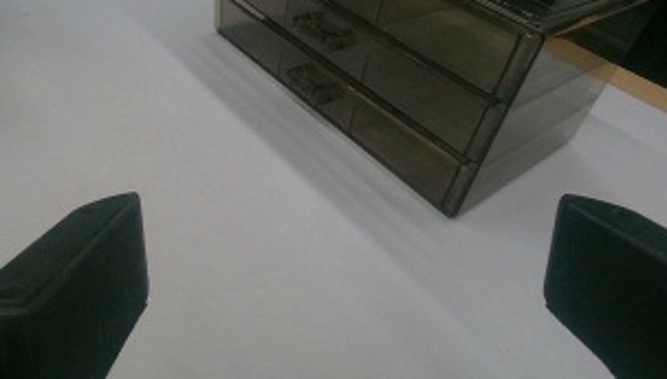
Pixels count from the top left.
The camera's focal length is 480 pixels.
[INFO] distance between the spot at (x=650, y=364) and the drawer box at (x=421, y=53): 18 centimetres
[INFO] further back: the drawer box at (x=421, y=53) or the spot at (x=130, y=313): the drawer box at (x=421, y=53)
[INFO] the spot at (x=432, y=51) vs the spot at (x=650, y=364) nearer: the spot at (x=650, y=364)
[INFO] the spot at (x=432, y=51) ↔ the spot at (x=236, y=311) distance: 15 centimetres
